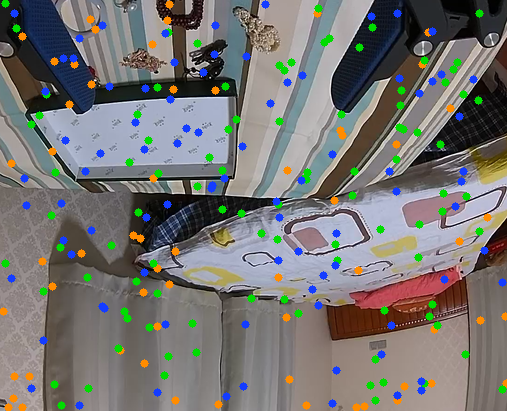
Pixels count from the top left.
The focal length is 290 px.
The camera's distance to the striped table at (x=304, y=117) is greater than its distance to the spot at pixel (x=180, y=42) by 0.14 meters.
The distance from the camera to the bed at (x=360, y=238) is 0.86 meters.
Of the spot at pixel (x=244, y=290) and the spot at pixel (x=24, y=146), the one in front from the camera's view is the spot at pixel (x=24, y=146).
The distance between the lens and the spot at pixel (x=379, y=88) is 0.38 meters.
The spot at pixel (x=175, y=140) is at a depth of 0.47 meters.
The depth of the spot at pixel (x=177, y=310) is 1.14 meters.
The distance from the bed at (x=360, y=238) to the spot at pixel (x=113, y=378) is 1.01 meters.
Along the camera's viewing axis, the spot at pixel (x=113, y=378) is 0.84 meters out.
